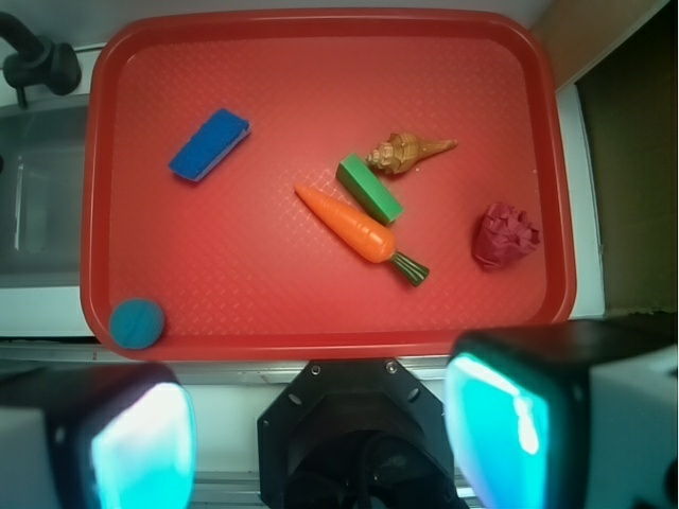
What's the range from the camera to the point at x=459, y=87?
It's 0.307 metres away.
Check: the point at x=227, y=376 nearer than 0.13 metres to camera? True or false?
False.
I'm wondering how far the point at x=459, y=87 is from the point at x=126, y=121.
My estimate is 0.296 metres.
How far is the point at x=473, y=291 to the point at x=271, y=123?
That's roughly 0.223 metres.
